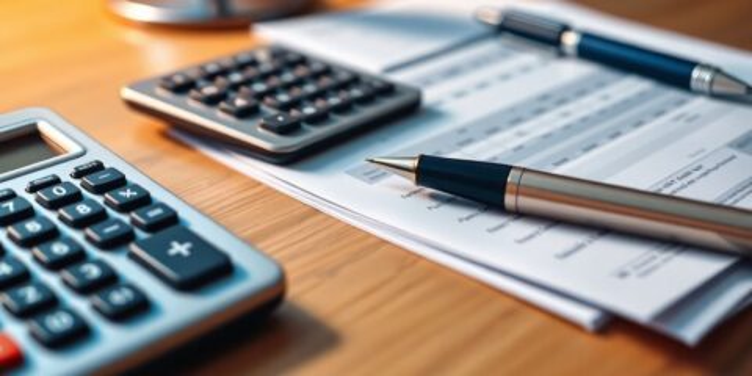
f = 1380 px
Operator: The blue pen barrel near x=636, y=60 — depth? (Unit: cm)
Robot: About 55.7 cm
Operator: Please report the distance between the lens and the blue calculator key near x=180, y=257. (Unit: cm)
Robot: About 40.1 cm
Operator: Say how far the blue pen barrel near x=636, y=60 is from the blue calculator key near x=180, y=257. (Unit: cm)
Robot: About 23.6 cm
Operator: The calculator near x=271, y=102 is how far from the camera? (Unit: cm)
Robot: About 50.3 cm
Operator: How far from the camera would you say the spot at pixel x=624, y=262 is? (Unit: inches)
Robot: About 16.5 in
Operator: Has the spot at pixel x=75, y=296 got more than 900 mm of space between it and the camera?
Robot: No
